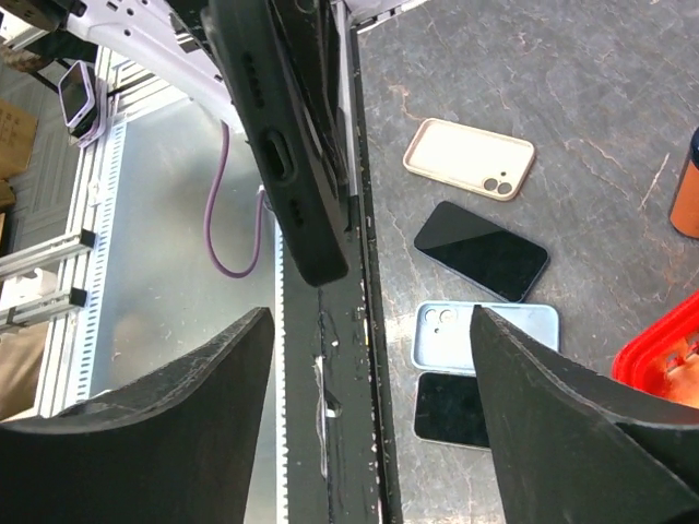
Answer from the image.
### Give the depth of point (97, 157) relative to the camera.
around 0.932 m

### Point (308, 383) and point (97, 157): distance?
around 0.665 m

### Looking at this photo, what's the depth of point (351, 231)?
around 0.612 m

